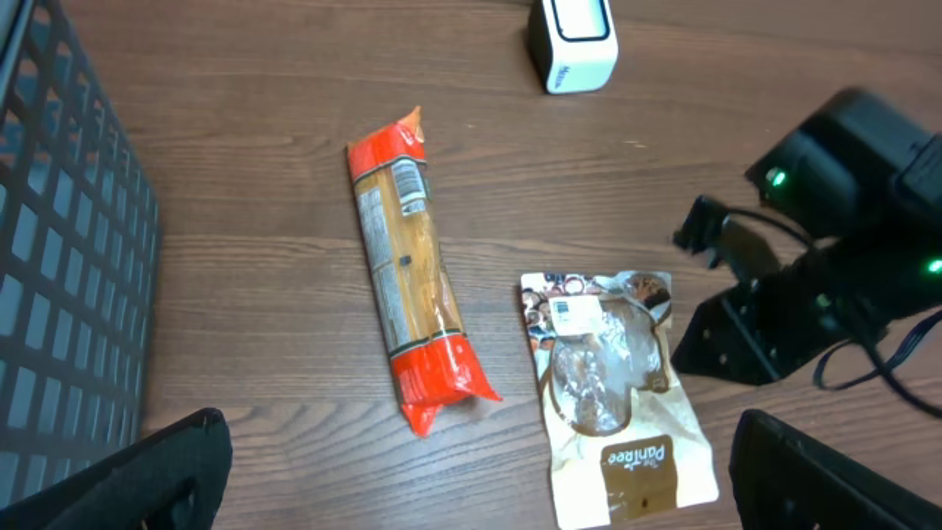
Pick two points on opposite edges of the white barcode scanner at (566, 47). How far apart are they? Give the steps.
True size ≈ 10.7 cm
Edges: (530, 47), (617, 47)
Size in the image = 617 − 530 = 87 px
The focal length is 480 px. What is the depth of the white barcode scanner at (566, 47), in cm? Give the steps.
Depth = focal length × true size / size in the image = 480 × 10.7 / 87 = 59.0 cm
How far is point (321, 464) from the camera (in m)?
0.393
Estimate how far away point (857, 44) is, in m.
0.782
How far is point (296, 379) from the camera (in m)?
0.416
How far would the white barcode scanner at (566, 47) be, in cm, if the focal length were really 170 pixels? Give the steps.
Depth = focal length × true size / size in the image = 170 × 10.7 / 87 = 20.9 cm
